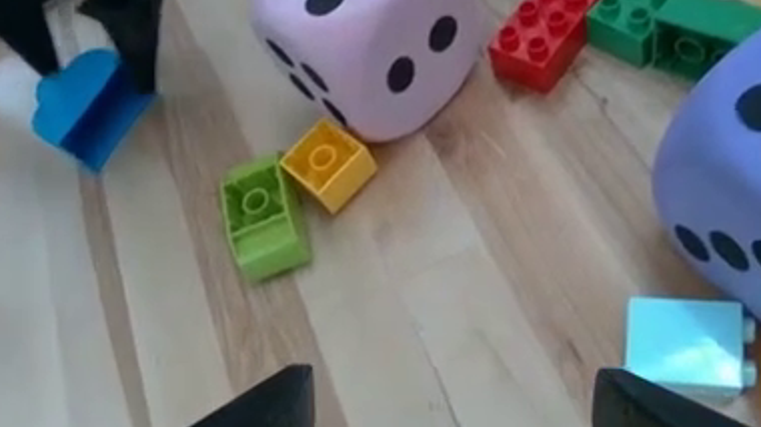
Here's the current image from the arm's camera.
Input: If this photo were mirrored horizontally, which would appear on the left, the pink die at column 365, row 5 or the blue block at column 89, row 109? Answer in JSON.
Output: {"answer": "the pink die"}
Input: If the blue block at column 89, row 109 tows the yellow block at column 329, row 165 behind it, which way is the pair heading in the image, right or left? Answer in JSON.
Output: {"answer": "left"}
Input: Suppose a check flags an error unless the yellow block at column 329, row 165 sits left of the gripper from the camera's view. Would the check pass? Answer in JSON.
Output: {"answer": "yes"}
